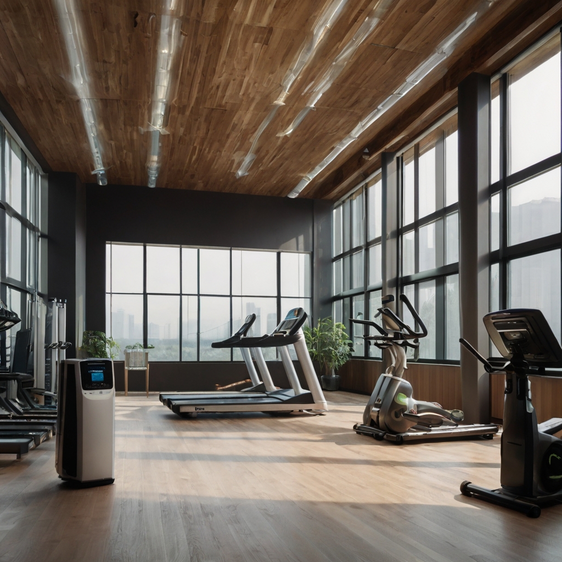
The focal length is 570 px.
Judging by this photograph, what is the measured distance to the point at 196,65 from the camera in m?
6.15

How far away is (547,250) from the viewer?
5820 mm

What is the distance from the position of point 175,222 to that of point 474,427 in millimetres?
7486

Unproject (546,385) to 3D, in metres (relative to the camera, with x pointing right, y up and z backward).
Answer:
(2.64, -1.03, -5.62)

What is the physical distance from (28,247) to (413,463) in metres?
6.98

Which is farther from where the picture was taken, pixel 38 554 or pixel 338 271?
pixel 338 271

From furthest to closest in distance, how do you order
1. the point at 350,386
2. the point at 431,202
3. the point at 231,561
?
the point at 350,386, the point at 431,202, the point at 231,561

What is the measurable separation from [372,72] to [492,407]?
13.2ft

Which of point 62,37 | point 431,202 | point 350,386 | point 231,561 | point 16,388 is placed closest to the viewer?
point 231,561

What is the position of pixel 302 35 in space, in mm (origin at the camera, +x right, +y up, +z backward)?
(207, 2408, -5547)

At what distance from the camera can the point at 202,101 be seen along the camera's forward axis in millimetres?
7074

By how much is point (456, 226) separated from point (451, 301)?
1.00 meters

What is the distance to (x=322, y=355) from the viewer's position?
10.7 meters

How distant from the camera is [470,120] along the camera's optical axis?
21.8ft

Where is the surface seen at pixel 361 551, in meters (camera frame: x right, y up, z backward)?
(0.34, -1.13, -2.37)

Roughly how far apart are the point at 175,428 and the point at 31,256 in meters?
4.58

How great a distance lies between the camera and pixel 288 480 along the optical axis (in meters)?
3.65

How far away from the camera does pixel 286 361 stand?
7320 mm

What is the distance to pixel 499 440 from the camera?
535cm

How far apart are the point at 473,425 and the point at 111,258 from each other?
773cm

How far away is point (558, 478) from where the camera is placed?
10.4 feet

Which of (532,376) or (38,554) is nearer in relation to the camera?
(38,554)

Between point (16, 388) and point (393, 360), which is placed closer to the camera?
point (393, 360)
